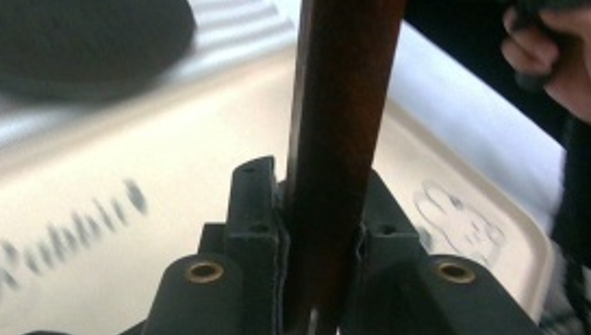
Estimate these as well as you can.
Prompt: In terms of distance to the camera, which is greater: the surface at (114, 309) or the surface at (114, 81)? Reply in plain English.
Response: The surface at (114, 81) is the farther one.

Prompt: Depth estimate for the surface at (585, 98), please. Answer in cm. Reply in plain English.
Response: The surface at (585, 98) sits about 36.3 centimetres away.

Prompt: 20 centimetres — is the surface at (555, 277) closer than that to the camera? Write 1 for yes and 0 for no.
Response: 0

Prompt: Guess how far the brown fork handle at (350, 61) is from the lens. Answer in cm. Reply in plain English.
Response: Roughly 6.8 centimetres from the viewpoint.

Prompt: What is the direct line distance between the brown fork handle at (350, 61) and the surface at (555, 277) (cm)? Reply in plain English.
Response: It's about 38.5 centimetres.

